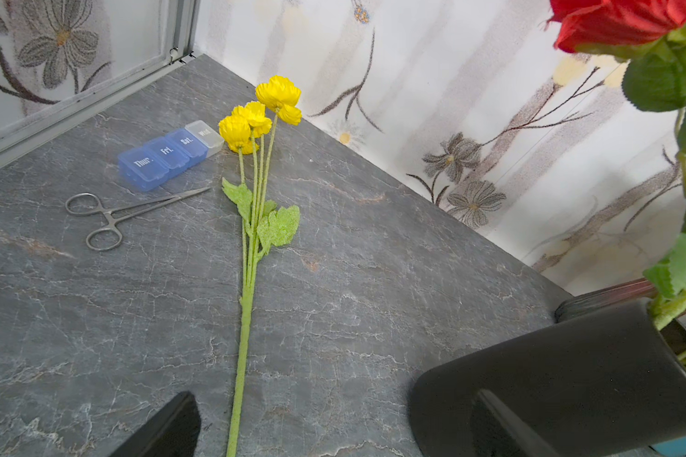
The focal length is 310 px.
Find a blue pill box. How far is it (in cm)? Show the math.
Position in the image: (174, 152)
Edges: (123, 176), (219, 136)
Span in the image = √((219 − 123)² + (176 − 136)²) = 104 px
Actual span ≈ 11.4 cm
Distance = focal length × actual span ÷ span in the image = 310 × 11.4 ÷ 104 = 34.0 cm
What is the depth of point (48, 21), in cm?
31.8
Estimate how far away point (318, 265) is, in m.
0.361
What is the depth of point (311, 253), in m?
0.367
